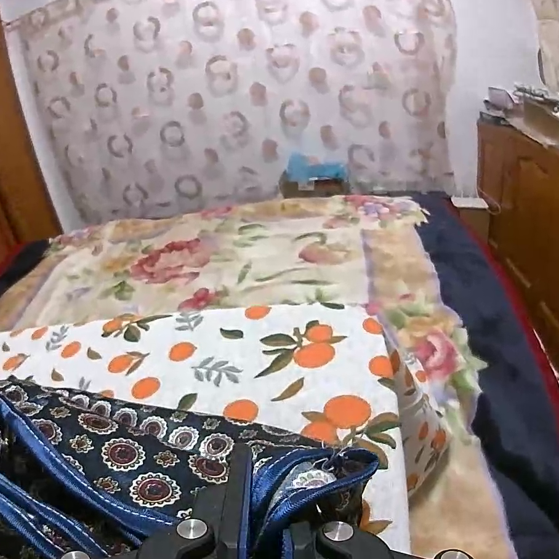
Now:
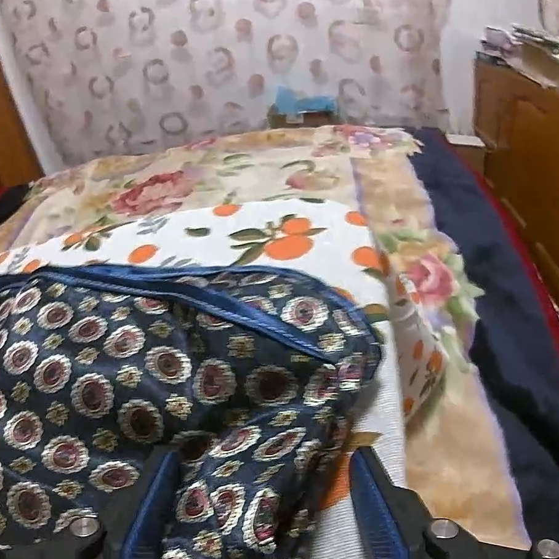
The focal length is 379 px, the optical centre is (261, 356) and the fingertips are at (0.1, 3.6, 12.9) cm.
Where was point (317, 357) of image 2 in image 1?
[336, 485]
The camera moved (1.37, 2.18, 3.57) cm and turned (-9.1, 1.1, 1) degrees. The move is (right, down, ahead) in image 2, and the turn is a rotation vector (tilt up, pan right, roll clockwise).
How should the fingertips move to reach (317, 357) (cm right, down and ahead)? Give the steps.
Match in image 1: (336, 485)
Lens distortion: too large to triangulate
Estimated depth ~ 12.9 cm
Right of the camera = (x - centre x) * depth / focal length = (317 - 261) * 12.9 / 379 = 1.9 cm
Down from the camera = (y - centre y) * depth / focal length = (357 - 356) * 12.9 / 379 = 0.0 cm
From the fingertips = (right, down, depth) - fingertips = (1.9, 0.0, 12.9) - (0.1, 3.6, 12.9) = (1.8, -3.6, 0.0) cm
Between the fingers? no
